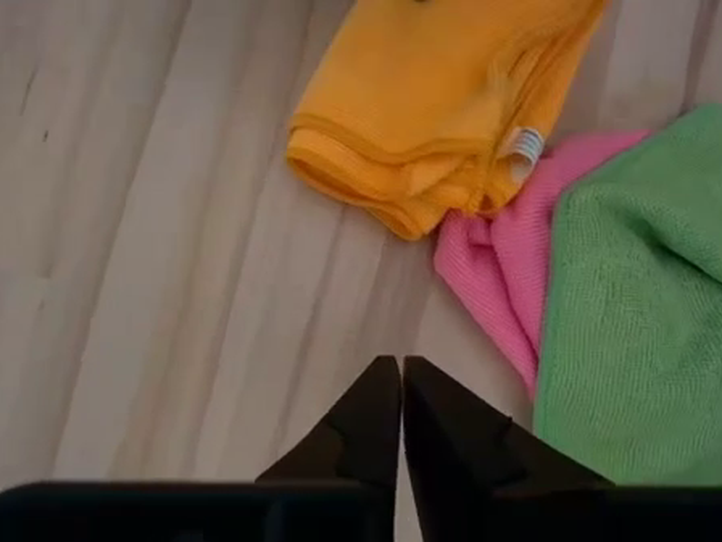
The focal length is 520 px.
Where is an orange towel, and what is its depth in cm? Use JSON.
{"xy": [427, 113], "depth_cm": 21.9}
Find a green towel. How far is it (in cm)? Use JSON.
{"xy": [706, 362], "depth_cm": 21.9}
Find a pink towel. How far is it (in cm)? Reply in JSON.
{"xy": [492, 250], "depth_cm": 23.3}
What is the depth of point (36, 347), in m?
0.221
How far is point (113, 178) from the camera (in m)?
0.229
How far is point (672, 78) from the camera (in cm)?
27.7
